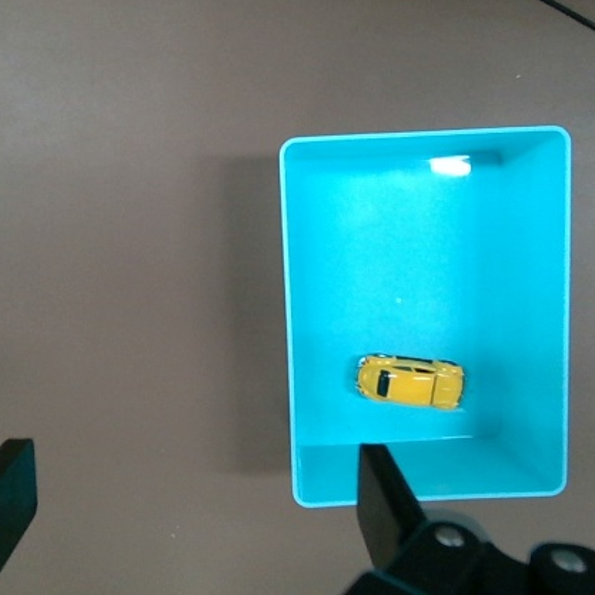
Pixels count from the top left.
forward reach from the jaw tips to the yellow beetle car = 14 in
gripper-frame offset to the teal bin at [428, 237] = right: 8 in, up: 1 in, forward: 15 in
L/R offset from the jaws to the yellow beetle car = right: 6 in
